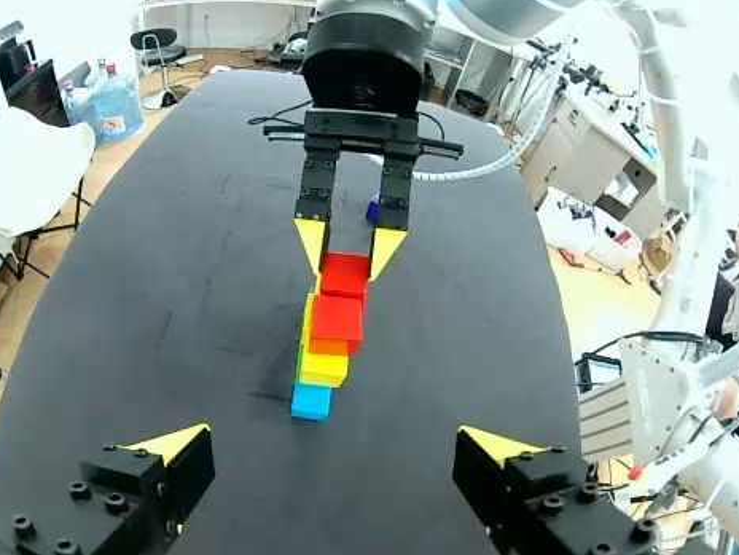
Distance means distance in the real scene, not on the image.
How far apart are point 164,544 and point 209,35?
3690mm

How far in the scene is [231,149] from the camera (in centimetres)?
45.4

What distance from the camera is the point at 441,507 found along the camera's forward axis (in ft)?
0.84

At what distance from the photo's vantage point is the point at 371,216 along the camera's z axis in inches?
16.64

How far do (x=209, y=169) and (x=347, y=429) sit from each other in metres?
0.38

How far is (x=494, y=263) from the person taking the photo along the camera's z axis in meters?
0.45

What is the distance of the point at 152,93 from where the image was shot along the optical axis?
1826mm

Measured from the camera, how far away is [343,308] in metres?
0.21

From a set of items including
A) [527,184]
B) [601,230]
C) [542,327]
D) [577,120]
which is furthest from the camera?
[527,184]

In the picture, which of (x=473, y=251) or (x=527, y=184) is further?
(x=527, y=184)

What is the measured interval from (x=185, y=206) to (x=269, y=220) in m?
0.11

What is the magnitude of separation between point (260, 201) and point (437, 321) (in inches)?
10.30

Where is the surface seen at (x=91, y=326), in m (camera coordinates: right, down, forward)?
(-0.288, 0.044, 0.258)

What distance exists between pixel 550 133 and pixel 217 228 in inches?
86.20

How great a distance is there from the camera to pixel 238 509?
8.44 inches

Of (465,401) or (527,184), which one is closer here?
(465,401)

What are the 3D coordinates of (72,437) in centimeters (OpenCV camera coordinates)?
(-27.6, 14.5, 19.3)

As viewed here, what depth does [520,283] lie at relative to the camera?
0.44 m

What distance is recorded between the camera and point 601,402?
55.7 centimetres

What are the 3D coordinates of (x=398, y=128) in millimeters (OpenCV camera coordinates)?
(21, -99, 208)

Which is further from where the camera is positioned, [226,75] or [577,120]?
[577,120]

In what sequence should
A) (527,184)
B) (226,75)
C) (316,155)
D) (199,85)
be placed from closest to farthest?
(316,155)
(199,85)
(226,75)
(527,184)

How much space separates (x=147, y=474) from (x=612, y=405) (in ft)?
2.50
